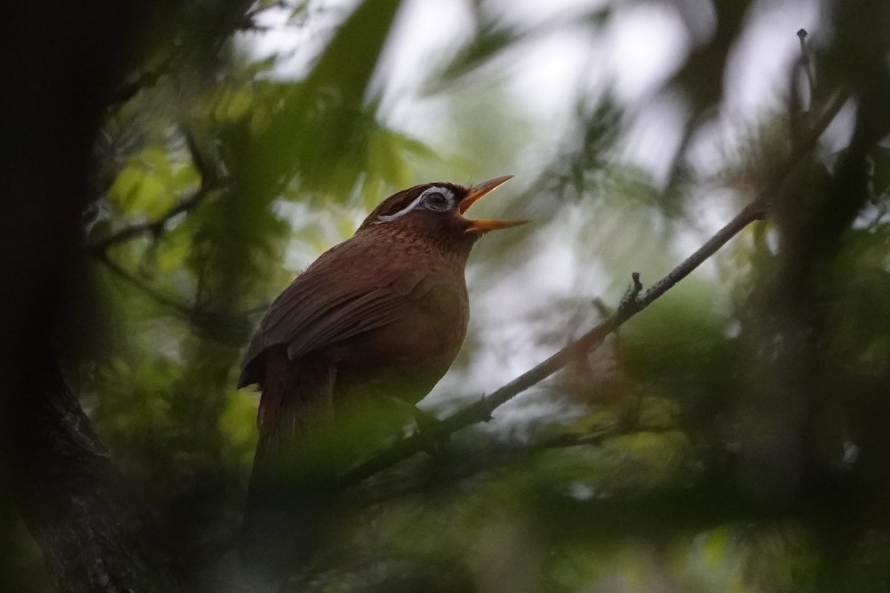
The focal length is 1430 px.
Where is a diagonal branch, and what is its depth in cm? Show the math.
Location: (604, 327)
Edges: (341, 484), (842, 103)
Size in pixels = √((842 - 341)² + (484 - 103)²) = 629 px
Physical size ≈ 26.0 cm
Distance = focal length · physical size / size in pixels = 1430 · 26.0 / 629 = 59.1 cm
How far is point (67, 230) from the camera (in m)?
0.548
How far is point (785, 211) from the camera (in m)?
0.569
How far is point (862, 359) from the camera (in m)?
0.554
